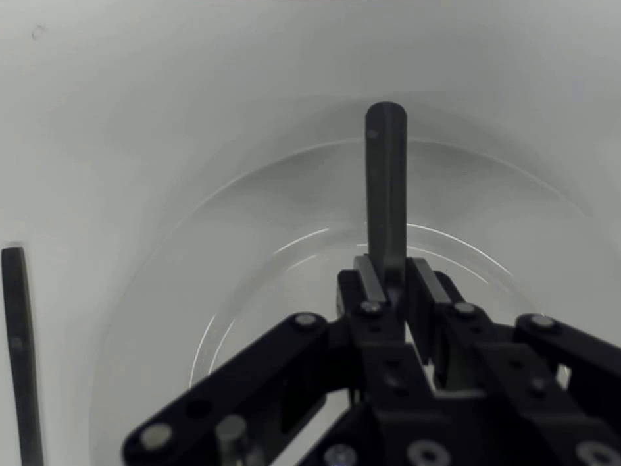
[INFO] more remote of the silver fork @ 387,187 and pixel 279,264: pixel 279,264
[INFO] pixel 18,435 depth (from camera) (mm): 220
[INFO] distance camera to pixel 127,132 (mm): 229
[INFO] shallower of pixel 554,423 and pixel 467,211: pixel 554,423
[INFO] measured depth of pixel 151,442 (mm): 78
